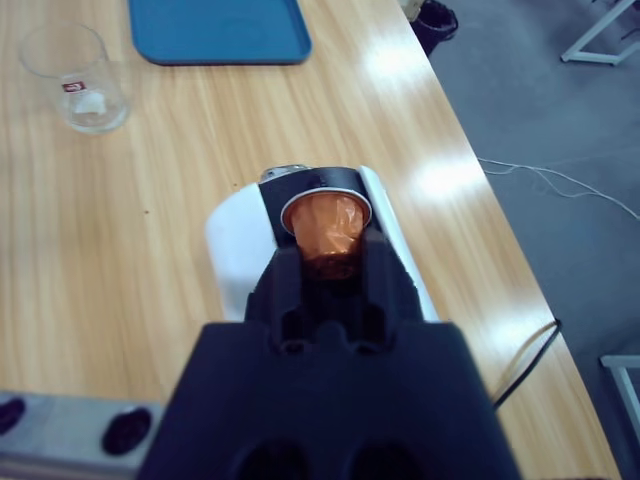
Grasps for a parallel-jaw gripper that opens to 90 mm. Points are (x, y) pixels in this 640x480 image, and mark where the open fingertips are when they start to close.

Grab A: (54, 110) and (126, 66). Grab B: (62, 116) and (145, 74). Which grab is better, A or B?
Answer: A

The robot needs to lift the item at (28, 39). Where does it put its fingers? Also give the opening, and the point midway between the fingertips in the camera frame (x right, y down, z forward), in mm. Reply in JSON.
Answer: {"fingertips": [[25, 85], [117, 55]], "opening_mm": 90, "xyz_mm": [-255, -185, 286]}

